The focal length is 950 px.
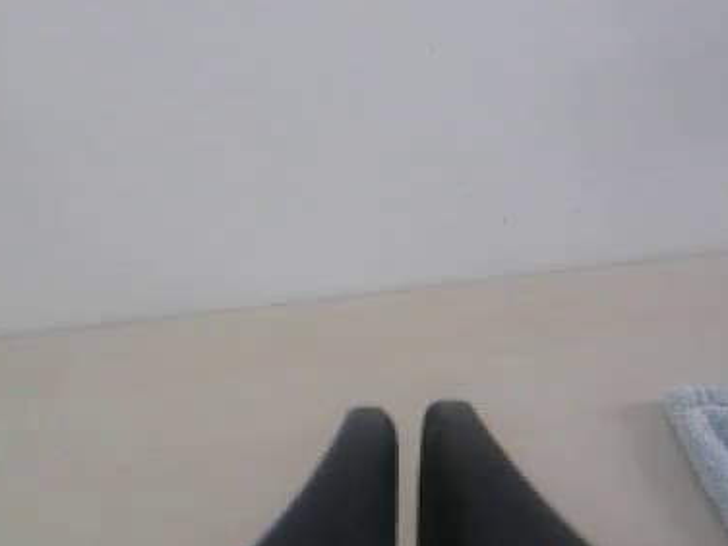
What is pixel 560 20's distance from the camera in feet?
2.031

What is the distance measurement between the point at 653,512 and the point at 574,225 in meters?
0.288

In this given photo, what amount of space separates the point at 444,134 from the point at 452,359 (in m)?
0.160

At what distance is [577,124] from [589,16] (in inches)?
2.89

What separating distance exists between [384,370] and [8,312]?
0.983 ft

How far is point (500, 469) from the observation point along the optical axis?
0.098 meters

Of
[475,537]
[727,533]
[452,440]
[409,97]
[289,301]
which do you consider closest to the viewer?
[475,537]

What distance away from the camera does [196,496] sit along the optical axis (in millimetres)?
500

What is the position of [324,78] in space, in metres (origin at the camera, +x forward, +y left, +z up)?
(0.637, 0.026, 0.130)

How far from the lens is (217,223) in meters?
0.684

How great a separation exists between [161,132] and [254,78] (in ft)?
0.245

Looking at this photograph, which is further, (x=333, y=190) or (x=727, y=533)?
(x=333, y=190)

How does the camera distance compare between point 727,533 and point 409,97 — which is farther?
point 409,97

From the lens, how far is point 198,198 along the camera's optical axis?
675mm

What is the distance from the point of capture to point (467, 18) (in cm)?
61.9

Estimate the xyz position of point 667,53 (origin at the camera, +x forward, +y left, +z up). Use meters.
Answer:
(0.629, -0.202, 0.147)

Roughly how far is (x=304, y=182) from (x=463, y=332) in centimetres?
15.4

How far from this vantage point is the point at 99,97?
643mm

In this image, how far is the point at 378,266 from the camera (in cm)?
69.8

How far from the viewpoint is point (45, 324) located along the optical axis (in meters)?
0.720

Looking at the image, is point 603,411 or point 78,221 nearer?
point 603,411

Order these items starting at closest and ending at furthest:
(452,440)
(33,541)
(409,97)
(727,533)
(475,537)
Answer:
1. (475,537)
2. (452,440)
3. (727,533)
4. (33,541)
5. (409,97)

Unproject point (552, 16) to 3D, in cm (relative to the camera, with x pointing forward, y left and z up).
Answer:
(61.9, -12.4, 16.8)
